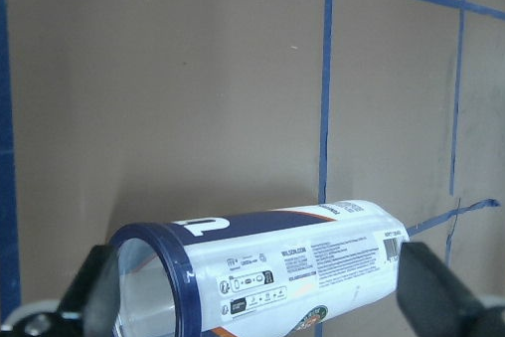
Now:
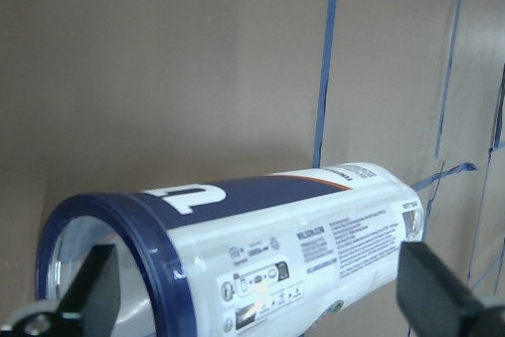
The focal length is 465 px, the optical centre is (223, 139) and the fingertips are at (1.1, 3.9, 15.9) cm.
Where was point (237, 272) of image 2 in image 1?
[232, 275]
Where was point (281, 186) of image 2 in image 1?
[275, 218]
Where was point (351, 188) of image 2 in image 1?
[336, 220]
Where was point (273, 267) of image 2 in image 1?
[260, 274]
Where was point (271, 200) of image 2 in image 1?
[263, 228]
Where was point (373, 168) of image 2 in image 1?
[364, 204]
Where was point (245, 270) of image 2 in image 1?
[237, 274]
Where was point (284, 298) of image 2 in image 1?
[270, 297]
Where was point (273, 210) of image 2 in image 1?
[264, 235]
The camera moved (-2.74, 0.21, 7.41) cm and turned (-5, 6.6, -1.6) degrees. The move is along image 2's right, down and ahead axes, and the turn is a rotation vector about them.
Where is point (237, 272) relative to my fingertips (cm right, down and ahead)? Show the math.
In image 1: (232, 275)
Lens distortion: small
Without the rotation = (232, 275) rotated by (5, -6.6, 1.6) degrees = (175, 232)
Parallax in x = 175 - 237 = -62 px
Pixels from centre = 175 - 223 = -48 px
Depth = (focal length * move right - pixels from centre * move ahead) / parallax = (465 * (-2.74) - (-48) * 7.41) / (-62) = (-1274.1 - (-355.68)) / (-62) = -918.42 / (-62) = 14.8 cm
Right of the camera = (x - centre x) * depth / focal length = (237 - 223) * 14.8 / 465 = 0.4 cm
Down from the camera = (y - centre y) * depth / focal length = (272 - 139) * 14.8 / 465 = 4.2 cm
Offset = (right, down, depth) - fingertips = (0.4, 4.2, 14.8) - (1.1, 3.9, 15.9) = (-0.7, 0.3, -1.1) cm
Between the fingers? yes
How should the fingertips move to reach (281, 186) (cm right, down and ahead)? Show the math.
In image 1: (275, 218)
Lens distortion: small
Without the rotation = (275, 218) rotated by (5, -6.6, 1.6) degrees = (219, 177)
Parallax in x = 219 - 281 = -62 px
Pixels from centre = 219 - 223 = -4 px
Depth = (focal length * move right - pixels from centre * move ahead) / parallax = (465 * (-2.74) - (-4) * 7.41) / (-62) = (-1274.1 - (-29.64)) / (-62) = -1244.46 / (-62) = 20.1 cm
Right of the camera = (x - centre x) * depth / focal length = (281 - 223) * 20.1 / 465 = 2.5 cm
Down from the camera = (y - centre y) * depth / focal length = (186 - 139) * 20.1 / 465 = 2.0 cm
Offset = (right, down, depth) - fingertips = (2.5, 2.0, 20.1) - (1.1, 3.9, 15.9) = (1.4, -1.9, 4.2) cm
Between the fingers? no
